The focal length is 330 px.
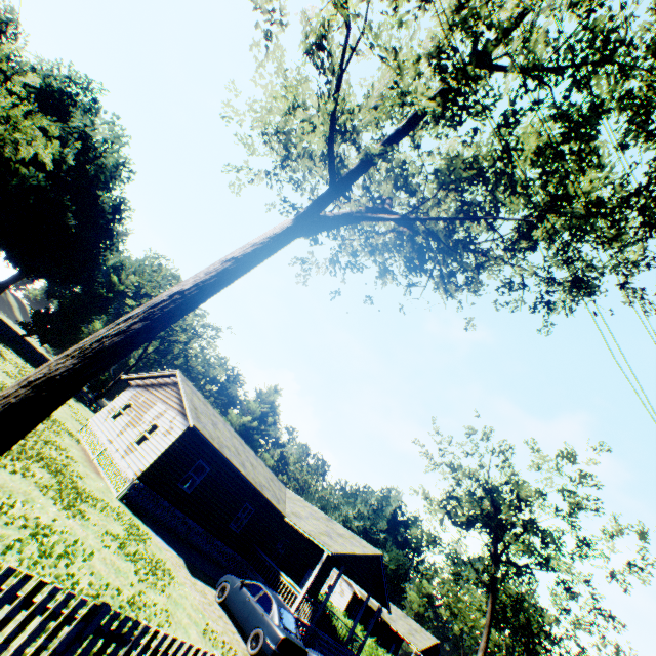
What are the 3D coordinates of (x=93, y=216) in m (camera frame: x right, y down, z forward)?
(-41.53, -19.72, 58.16)

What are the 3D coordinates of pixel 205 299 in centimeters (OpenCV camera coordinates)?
(-244, -56, 654)

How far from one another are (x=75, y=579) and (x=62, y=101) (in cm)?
7738

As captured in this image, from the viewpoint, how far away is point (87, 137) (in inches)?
2313

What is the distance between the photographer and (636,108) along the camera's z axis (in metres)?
7.70

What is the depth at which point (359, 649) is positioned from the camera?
2320 cm

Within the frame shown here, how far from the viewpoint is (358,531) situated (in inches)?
2393

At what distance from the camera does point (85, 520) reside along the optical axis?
10.4m

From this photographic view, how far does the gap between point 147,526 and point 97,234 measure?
210 ft

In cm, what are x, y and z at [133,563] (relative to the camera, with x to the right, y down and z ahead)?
(-619, 750, 1046)

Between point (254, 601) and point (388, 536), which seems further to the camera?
point (388, 536)

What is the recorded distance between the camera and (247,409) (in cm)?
6681

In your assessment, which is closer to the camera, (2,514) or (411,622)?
(2,514)

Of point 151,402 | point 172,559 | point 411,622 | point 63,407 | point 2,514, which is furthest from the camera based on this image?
point 411,622

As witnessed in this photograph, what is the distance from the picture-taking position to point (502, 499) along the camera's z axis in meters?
28.4

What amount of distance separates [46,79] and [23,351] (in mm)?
45224

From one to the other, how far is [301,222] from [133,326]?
14.5 feet

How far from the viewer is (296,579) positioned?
25.1 meters

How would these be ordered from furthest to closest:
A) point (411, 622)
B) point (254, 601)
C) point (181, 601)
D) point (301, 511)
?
1. point (411, 622)
2. point (301, 511)
3. point (254, 601)
4. point (181, 601)

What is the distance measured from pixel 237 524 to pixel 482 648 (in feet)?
71.0

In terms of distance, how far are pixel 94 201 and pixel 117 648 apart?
6620cm

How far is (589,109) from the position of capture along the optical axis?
8.76 m
